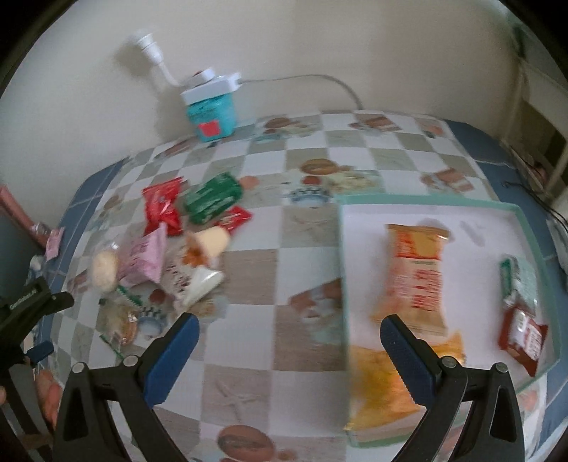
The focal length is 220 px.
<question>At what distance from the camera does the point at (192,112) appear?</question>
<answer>32.5 cm or so.</answer>
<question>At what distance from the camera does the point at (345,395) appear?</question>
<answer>15.0 cm or so.</answer>
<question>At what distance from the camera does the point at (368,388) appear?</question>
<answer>11.6 cm or so.</answer>
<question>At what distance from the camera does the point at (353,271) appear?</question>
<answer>20.5 cm or so.</answer>
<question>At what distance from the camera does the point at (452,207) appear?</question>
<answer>21.4 cm or so.</answer>
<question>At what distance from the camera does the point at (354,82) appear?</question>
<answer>33.7 cm or so.</answer>
